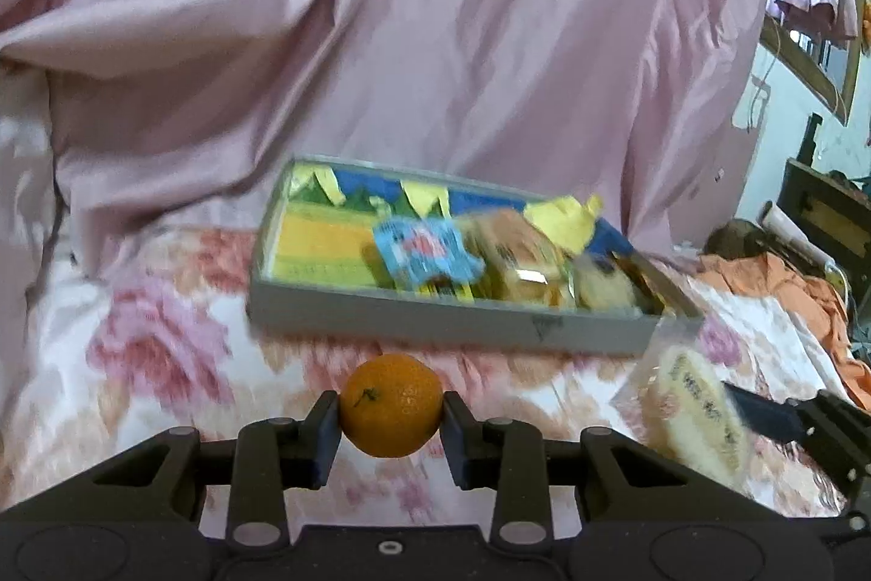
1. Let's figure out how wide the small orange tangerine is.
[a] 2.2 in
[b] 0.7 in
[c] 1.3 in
[c] 1.3 in
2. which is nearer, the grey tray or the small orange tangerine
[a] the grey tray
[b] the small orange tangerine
[b] the small orange tangerine
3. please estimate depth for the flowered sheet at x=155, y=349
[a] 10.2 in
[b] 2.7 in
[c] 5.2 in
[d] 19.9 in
[a] 10.2 in
